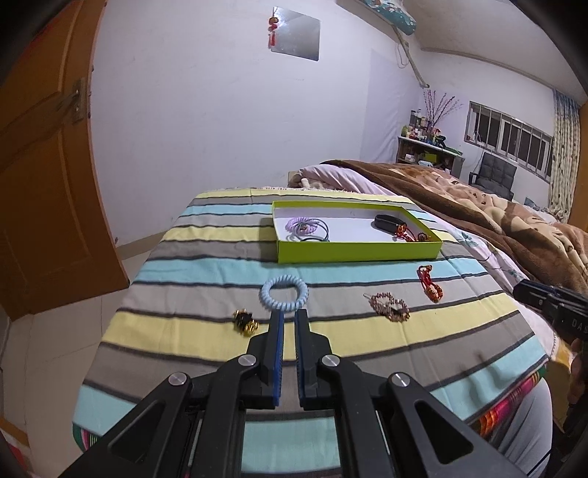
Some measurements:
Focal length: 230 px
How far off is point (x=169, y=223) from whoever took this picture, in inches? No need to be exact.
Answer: Point (x=169, y=223) sits about 49 in away.
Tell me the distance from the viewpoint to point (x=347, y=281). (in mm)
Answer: Looks like 284 mm.
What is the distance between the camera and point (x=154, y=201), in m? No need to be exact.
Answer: I'd estimate 1.12 m.
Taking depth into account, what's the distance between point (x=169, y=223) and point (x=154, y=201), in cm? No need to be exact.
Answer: Roughly 18 cm.
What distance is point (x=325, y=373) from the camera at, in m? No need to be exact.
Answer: Its depth is about 0.07 m.
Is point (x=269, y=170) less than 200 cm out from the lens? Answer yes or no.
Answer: yes
